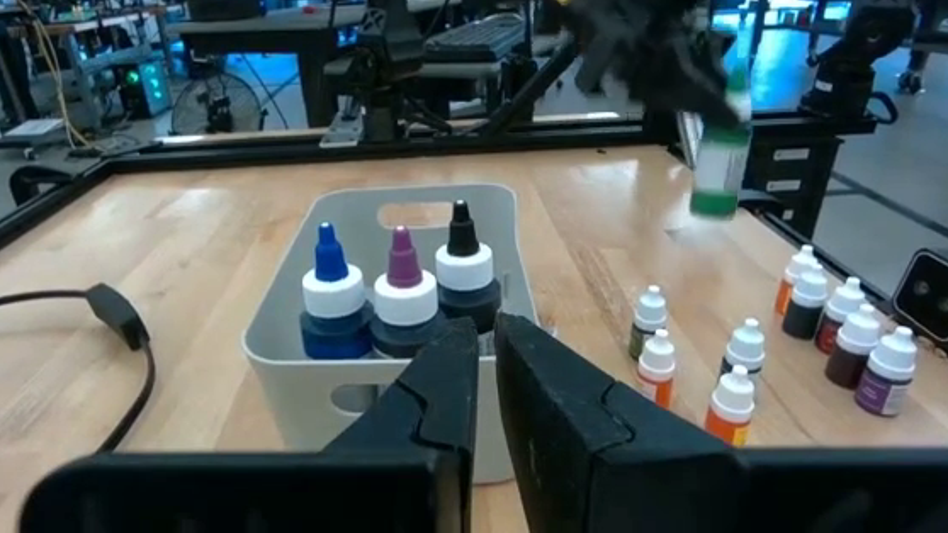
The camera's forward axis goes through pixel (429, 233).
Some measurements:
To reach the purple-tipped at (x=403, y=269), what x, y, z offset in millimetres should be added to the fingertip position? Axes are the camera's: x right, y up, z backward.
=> [-21, 3, -130]
